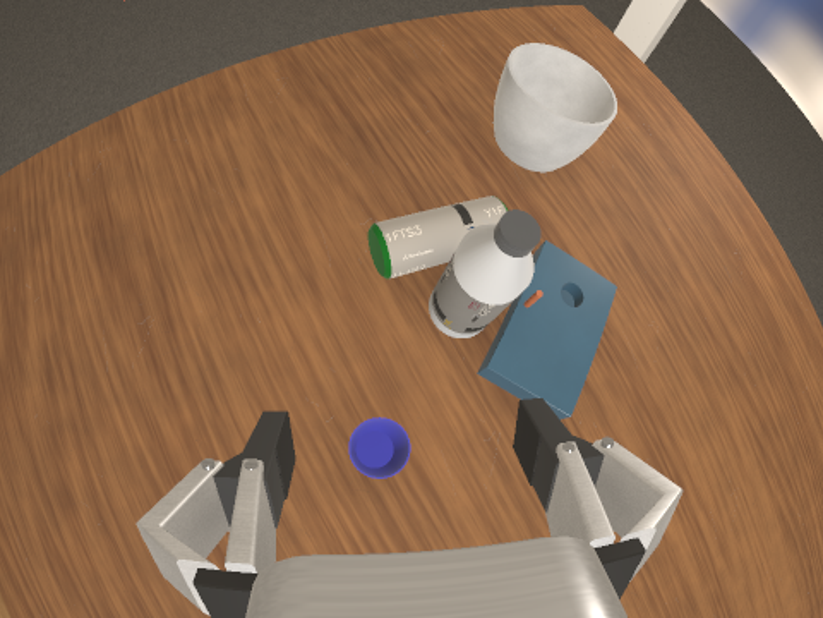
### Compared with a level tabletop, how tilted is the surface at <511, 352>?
Around 0 degrees.

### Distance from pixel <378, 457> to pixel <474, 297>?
Around 157 mm.

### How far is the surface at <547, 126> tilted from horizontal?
Around 88 degrees.

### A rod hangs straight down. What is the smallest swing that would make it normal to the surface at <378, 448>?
Around 0 degrees.

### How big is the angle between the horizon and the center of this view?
Around 68 degrees.

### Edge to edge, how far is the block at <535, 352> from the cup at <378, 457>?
Around 95 mm.

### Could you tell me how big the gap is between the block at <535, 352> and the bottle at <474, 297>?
Around 14 mm.

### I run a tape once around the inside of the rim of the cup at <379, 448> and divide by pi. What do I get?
Around 45 mm.

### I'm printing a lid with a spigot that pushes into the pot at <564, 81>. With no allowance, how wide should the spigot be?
Around 127 mm.

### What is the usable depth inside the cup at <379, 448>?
Around 41 mm.

